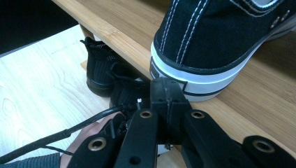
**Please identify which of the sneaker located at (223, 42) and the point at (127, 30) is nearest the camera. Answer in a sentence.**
Comparing the sneaker located at (223, 42) and the point at (127, 30), the smaller distance from the camera belongs to the sneaker located at (223, 42).

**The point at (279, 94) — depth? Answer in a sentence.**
In camera coordinates, the point at (279, 94) has a depth of 5.0 inches.

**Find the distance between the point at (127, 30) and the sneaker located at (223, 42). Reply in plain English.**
Straight-line distance, the point at (127, 30) to the sneaker located at (223, 42): 4.8 inches.

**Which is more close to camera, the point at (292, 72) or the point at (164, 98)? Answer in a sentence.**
In this photo, of the point at (292, 72) and the point at (164, 98), the one closer to the camera is the point at (164, 98).

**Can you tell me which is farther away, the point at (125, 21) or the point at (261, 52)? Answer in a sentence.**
Ranking the point at (125, 21) and the point at (261, 52) by depth, the farther comes out as the point at (125, 21).

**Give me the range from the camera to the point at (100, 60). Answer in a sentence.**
The point at (100, 60) appears at a camera distance of 10.7 inches.

